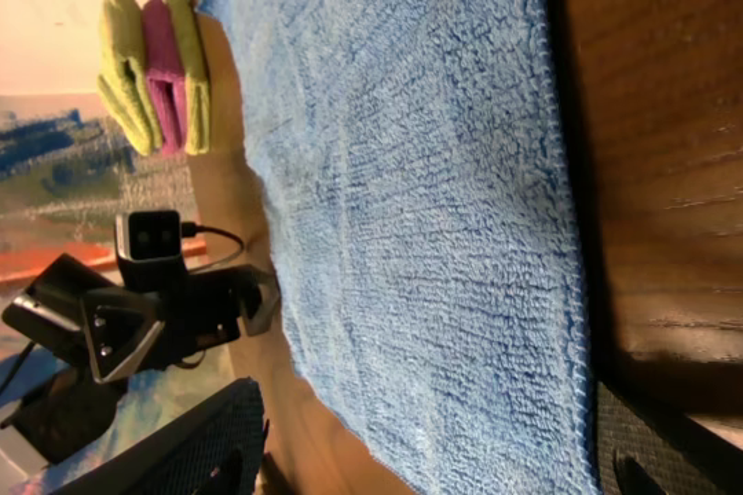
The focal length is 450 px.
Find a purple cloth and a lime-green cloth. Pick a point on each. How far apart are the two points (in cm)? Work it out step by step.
Purple cloth: at (165, 74), depth ≈ 47.0 cm
Lime-green cloth: at (201, 84), depth ≈ 48.3 cm
Offset across the image ≈ 3.2 cm
Depth offset = 48.3 - 47.0 = 1.3 cm
Straight-line distance = √(offset across the image² + depth offset²) = √(3.2² + 1.3²) = 3.5 cm
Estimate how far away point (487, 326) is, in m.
0.119
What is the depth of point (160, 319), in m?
0.293
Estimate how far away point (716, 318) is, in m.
0.070
